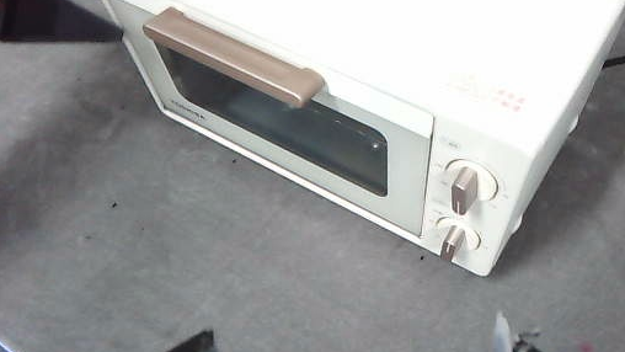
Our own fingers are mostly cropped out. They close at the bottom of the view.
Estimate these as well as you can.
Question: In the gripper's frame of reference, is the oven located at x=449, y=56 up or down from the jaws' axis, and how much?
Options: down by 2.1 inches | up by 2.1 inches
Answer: up by 2.1 inches

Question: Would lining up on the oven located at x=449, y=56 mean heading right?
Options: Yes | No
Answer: Yes

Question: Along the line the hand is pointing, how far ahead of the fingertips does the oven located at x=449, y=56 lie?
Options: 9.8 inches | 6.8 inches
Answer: 9.8 inches

